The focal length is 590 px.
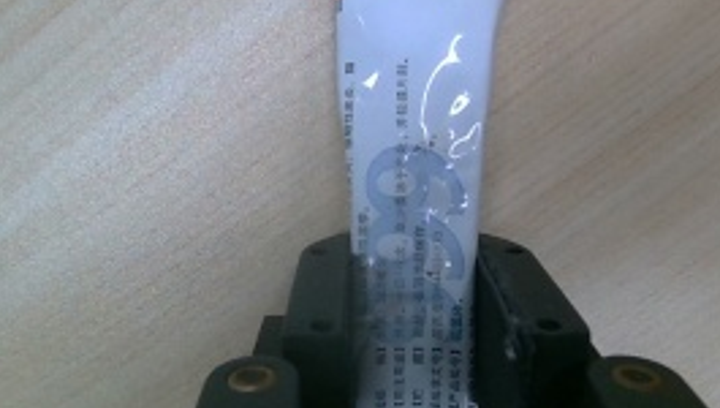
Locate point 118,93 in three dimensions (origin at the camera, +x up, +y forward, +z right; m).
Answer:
(0.019, 0.101, -0.041)

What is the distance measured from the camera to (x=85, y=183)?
10.2 cm

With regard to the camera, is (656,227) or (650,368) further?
(656,227)

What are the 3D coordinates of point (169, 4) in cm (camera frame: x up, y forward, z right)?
(3.3, 10.1, -3.2)

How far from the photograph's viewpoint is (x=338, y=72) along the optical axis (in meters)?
0.09

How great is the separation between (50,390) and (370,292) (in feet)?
0.21

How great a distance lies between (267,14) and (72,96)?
3.6 centimetres

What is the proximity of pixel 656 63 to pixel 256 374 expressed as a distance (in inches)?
3.56

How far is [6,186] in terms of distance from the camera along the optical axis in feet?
0.33

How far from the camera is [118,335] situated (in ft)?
0.34

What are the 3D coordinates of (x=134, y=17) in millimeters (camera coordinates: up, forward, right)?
(31, 100, -38)

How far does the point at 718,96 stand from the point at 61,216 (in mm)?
121

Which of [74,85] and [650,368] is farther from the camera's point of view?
[74,85]

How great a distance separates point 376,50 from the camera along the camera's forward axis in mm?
87

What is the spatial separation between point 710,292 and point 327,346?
85 mm

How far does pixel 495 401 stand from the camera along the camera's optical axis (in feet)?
0.27

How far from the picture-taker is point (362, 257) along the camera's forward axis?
8.8cm

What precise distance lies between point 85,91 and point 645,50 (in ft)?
0.33

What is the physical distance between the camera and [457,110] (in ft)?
0.29

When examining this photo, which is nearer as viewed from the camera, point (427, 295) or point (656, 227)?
point (427, 295)

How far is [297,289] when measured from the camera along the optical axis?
79 millimetres
